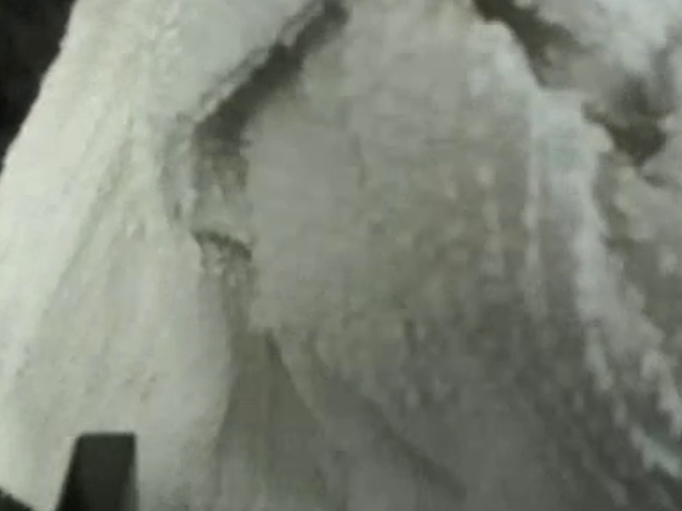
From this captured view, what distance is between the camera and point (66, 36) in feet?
0.66

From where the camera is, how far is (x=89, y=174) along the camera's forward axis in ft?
0.59

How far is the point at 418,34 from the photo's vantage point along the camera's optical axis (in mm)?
148

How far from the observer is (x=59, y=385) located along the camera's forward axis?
0.606 ft

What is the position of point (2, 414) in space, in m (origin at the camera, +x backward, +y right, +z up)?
(-0.189, -0.050, -0.024)

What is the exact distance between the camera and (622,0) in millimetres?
148

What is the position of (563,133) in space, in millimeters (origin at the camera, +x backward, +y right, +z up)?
(-143, 24, 13)

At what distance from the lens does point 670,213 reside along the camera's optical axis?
14.2 centimetres

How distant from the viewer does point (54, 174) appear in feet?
0.60

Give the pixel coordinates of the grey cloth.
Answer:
(420, 171)

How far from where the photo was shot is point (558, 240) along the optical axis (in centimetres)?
13.9
